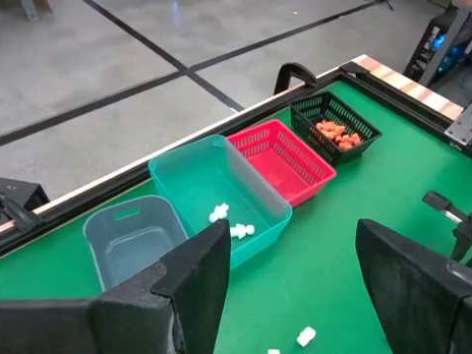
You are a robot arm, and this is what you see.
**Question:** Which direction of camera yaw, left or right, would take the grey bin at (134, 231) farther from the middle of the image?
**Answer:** Right.

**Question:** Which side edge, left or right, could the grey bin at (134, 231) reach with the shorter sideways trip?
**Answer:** Left.

